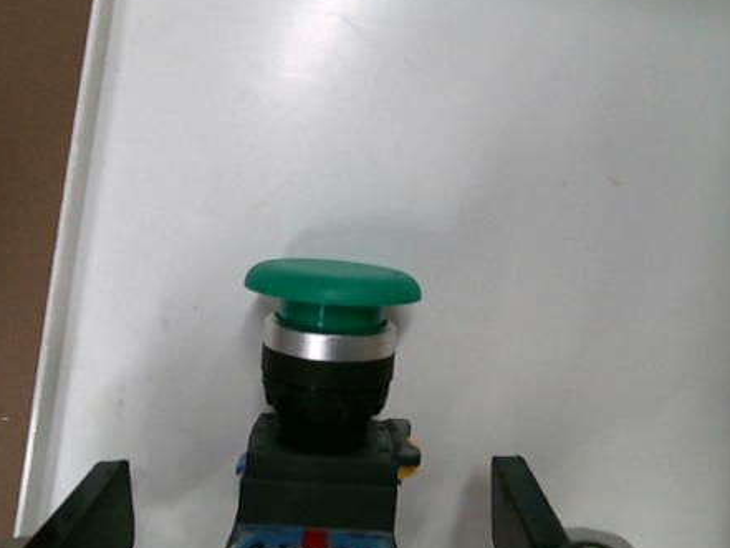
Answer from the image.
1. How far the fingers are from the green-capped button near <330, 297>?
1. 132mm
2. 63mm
2
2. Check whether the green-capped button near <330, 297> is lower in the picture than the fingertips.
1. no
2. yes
1
